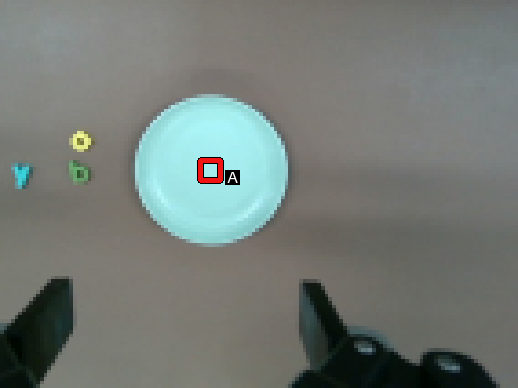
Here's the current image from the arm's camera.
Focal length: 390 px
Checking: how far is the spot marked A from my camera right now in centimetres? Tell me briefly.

That's 52.6cm.

